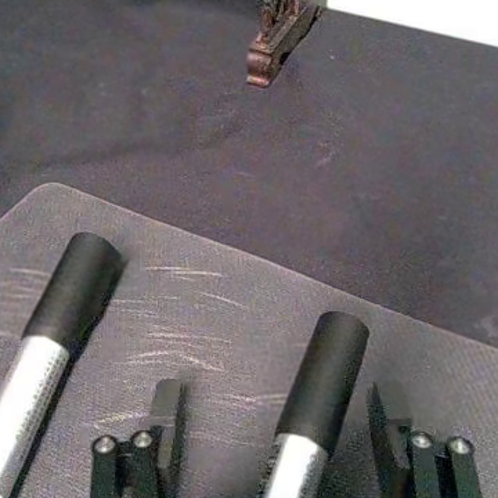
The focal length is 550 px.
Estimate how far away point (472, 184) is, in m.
0.255
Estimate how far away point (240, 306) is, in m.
0.211
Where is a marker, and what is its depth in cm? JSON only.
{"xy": [320, 374], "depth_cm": 17.1}
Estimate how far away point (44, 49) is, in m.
0.335
